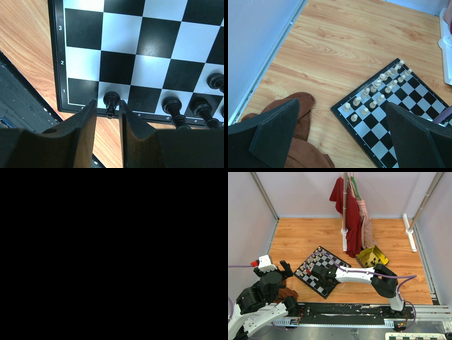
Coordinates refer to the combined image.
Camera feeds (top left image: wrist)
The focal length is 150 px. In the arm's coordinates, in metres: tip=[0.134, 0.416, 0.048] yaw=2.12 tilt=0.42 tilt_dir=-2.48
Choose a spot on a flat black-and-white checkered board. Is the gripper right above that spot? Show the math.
Flat black-and-white checkered board: at (149, 72)
Where the gripper would land: (107, 101)
Error right in the picture ≈ 0.039 m
Error up in the picture ≈ 0.030 m
Picture right, in the arm's axes = (cos(yaw), sin(yaw)) = (cos(2.12), sin(2.12)) = (-0.522, 0.853)
Picture up, in the arm's axes = (-sin(yaw), cos(yaw)) = (-0.853, -0.522)
Move = error right * picture right + error up * picture up = 0.039 * (-0.522, 0.853) + 0.030 * (-0.853, -0.522) = (-0.046, 0.018) m
Target = tip + move = (0.134, 0.416) + (-0.046, 0.018) = (0.088, 0.434) m
Distance to move = sqrt((-0.046)^2 + 0.018^2) = 0.049 m
Lined up (within 0.02 m)? 0.049 >= 0.02, so no
